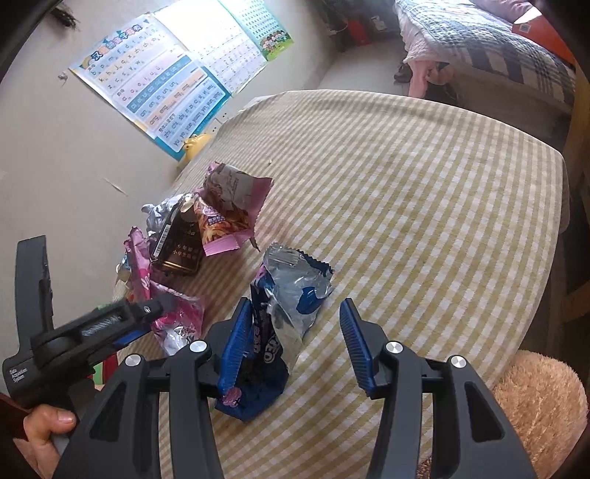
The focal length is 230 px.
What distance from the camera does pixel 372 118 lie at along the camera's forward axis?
202mm

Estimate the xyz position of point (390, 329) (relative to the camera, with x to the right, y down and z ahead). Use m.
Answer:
(0.054, 0.046, 0.114)

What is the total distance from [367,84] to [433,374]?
1.46 metres

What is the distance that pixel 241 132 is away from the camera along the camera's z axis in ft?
1.11

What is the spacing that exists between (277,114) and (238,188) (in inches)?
8.07

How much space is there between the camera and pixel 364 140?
191 mm

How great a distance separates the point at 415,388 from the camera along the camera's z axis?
52 millimetres

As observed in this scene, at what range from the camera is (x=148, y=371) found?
0.199ft

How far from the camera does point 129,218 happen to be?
0.55 metres

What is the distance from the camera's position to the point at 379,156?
0.17 meters

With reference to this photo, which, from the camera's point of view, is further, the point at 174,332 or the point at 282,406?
the point at 174,332

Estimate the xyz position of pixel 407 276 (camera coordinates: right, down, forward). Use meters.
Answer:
(0.067, 0.017, 0.122)

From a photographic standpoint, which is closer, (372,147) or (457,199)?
(457,199)

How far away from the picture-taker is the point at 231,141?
1.119ft

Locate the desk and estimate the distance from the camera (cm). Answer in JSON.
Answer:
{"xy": [423, 220], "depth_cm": 13.1}

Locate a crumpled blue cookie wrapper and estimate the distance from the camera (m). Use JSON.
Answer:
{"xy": [257, 383], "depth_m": 0.121}

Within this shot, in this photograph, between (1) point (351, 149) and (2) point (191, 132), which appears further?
(2) point (191, 132)

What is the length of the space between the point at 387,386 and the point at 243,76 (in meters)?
1.15

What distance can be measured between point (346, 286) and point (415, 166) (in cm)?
10.8
